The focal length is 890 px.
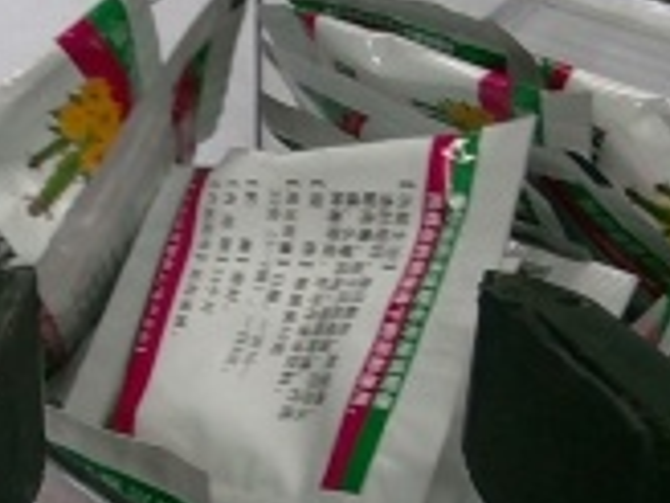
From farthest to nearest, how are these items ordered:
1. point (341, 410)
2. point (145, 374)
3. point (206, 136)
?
1. point (206, 136)
2. point (145, 374)
3. point (341, 410)

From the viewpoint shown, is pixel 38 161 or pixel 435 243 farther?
pixel 38 161

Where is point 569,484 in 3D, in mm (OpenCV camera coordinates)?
(20, 21, 81)

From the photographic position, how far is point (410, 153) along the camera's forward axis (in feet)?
0.468

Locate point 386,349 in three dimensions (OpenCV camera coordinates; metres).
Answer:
(0.007, 0.015, 0.133)

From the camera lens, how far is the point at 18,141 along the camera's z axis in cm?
15.6

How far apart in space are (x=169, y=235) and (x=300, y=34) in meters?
0.075

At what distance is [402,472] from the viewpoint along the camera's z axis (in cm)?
12.5

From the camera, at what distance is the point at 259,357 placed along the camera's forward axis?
14.4 cm

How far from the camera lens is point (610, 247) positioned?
186 mm

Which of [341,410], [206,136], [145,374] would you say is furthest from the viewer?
[206,136]

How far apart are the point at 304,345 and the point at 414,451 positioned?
0.026 meters

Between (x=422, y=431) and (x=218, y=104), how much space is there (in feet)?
0.312

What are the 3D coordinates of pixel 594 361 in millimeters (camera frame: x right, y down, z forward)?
(22, 10, 81)

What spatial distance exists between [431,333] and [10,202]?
0.263 feet

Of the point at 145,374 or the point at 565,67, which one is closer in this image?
the point at 145,374

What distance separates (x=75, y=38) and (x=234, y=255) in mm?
47

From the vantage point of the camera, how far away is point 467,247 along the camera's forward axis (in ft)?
0.443

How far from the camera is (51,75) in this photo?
0.154 meters

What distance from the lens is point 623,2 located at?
0.629 feet

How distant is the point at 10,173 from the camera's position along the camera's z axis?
6.16 inches

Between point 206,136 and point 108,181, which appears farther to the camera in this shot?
point 206,136

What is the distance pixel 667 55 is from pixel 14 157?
5.19 inches
